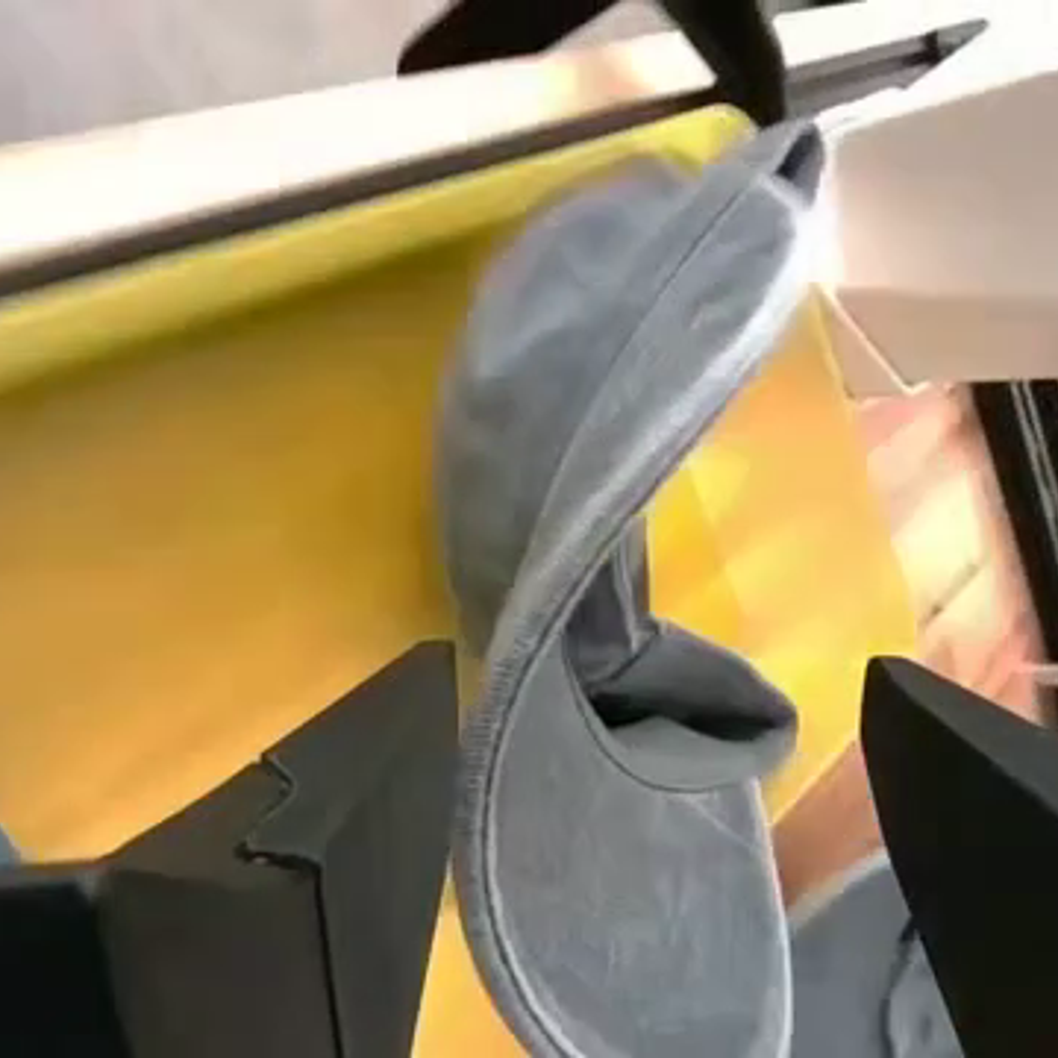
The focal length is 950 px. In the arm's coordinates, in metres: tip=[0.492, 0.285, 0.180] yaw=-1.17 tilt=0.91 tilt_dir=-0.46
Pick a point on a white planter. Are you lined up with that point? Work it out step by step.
White planter: pixel (991, 268)
Where the gripper would land if lowered vertically: (185, 714)
Error right in the picture ≈ 0.219 m
Error up in the picture ≈ 0.151 m
Picture right, in the arm's axes = (cos(yaw), sin(yaw)) = (cos(-1.17), sin(-1.17)) = (0.390, -0.921)
Picture up, in the arm's axes = (-sin(yaw), cos(yaw)) = (0.921, 0.390)
Move = error right * picture right + error up * picture up = 0.219 * (0.390, -0.921) + 0.151 * (0.921, 0.390) = (0.224, -0.143) m
Target = tip + move = (0.492, 0.285) + (0.224, -0.143) = (0.716, 0.142) m
Length of the move = sqrt(0.224^2 + (-0.143)^2) = 0.266 m
Lined up (within 0.02 m)? 0.266 >= 0.02, so no
